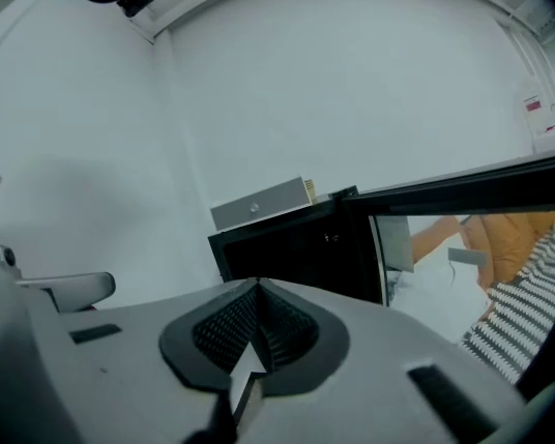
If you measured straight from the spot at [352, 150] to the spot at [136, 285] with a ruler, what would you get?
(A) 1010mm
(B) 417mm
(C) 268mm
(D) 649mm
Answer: A
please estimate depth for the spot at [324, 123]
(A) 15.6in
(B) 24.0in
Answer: B
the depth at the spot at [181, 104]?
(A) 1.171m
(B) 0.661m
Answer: B
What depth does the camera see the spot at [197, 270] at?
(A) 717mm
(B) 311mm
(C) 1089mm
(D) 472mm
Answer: A
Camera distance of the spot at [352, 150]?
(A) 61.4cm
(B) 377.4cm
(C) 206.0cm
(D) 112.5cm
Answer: A
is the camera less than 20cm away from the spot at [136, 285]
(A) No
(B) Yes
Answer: A
